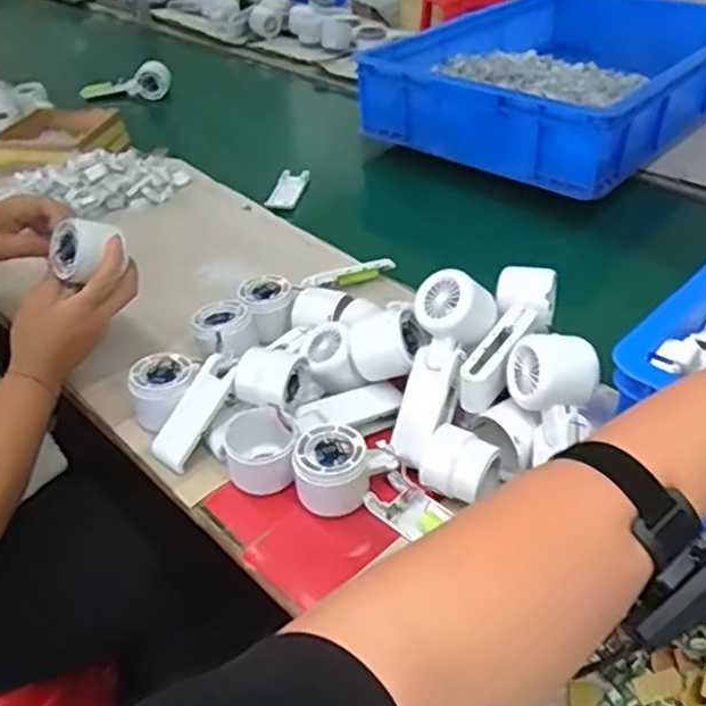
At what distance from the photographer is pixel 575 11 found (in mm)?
1288

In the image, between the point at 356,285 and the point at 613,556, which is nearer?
the point at 613,556

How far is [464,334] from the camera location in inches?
23.12

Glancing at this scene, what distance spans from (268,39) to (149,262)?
0.75m

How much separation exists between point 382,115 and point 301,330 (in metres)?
0.52

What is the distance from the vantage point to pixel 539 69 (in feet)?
3.38

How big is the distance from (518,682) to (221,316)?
46.6 cm

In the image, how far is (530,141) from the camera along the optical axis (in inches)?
35.55

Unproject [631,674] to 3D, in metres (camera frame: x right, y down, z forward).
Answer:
(0.173, 0.200, 0.434)

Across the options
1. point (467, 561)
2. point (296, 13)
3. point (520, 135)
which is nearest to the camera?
point (467, 561)

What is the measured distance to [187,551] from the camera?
87.4 centimetres

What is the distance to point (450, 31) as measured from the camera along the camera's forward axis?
44.42 inches

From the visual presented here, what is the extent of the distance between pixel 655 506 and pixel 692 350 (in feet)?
0.51

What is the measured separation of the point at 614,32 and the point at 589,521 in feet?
3.96

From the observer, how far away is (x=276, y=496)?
0.58 meters

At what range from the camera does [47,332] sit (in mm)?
664

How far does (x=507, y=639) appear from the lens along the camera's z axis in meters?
0.32

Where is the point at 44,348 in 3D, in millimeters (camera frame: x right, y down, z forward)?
(-286, -4, 662)

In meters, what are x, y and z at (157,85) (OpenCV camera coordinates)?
(-0.358, -0.490, 1.307)

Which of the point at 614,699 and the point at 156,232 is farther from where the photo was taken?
the point at 156,232

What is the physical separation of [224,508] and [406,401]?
17.3cm

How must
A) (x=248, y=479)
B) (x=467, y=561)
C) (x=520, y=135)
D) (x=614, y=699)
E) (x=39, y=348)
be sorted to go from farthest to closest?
1. (x=520, y=135)
2. (x=39, y=348)
3. (x=248, y=479)
4. (x=614, y=699)
5. (x=467, y=561)

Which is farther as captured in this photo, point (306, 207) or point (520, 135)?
point (306, 207)
